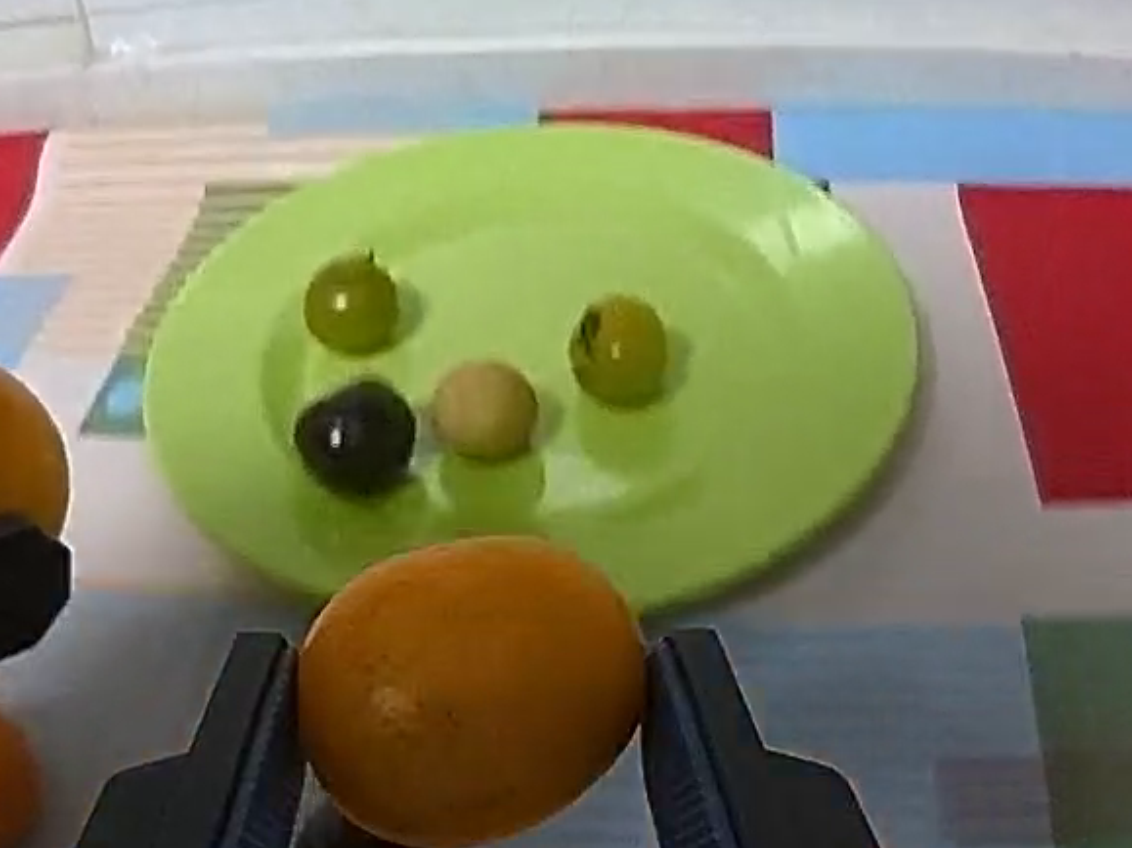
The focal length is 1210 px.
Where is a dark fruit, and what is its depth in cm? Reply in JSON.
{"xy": [352, 438], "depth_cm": 29.9}
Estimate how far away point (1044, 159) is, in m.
0.394
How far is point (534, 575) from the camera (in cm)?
11.7
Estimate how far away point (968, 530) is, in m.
0.283
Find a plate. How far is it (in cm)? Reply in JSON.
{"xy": [786, 305], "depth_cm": 34.1}
